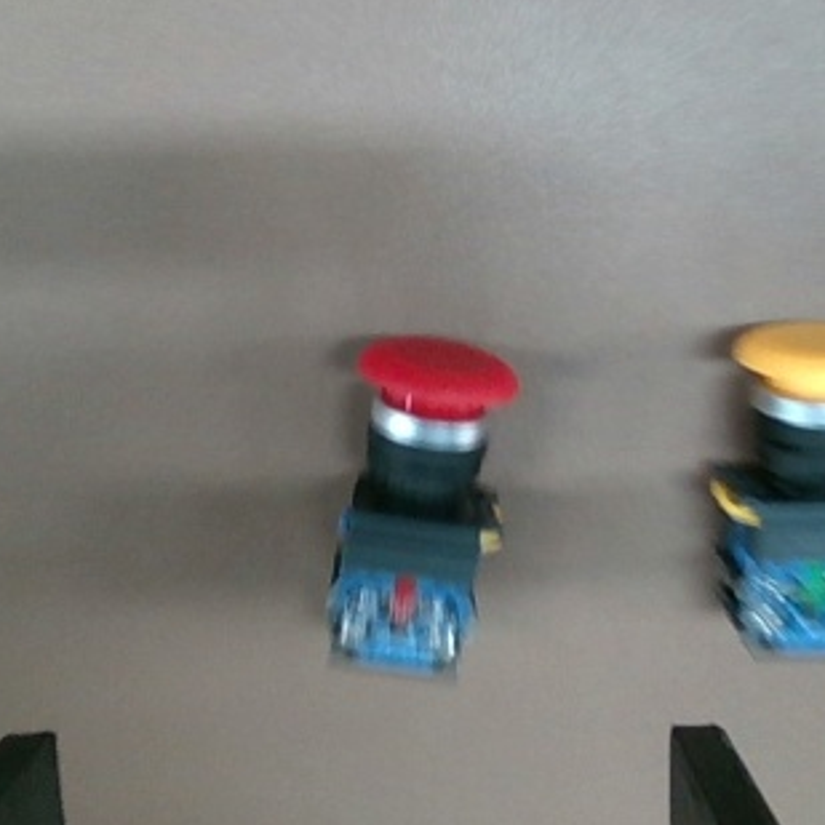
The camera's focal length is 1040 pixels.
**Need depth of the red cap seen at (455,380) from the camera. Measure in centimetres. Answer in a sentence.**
Along the camera's viewing axis, the red cap seen at (455,380) is 23.3 centimetres out.

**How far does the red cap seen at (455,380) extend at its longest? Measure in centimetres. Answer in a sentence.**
Lengthwise, the red cap seen at (455,380) comes in at around 3.7 centimetres.

